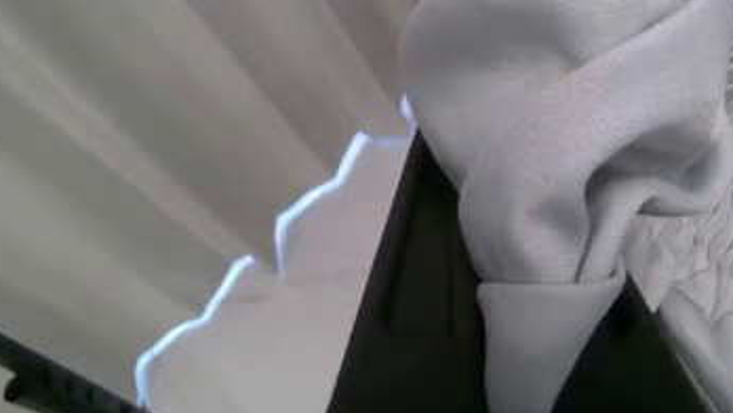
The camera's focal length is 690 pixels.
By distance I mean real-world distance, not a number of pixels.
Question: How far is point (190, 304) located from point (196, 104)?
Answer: about 46.7 cm

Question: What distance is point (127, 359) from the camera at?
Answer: about 148.6 cm

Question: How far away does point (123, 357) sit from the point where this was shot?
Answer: about 148.1 cm

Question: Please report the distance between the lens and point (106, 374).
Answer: about 145.5 cm

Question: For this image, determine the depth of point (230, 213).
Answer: about 144.9 cm

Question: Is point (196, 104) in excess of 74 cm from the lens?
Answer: yes

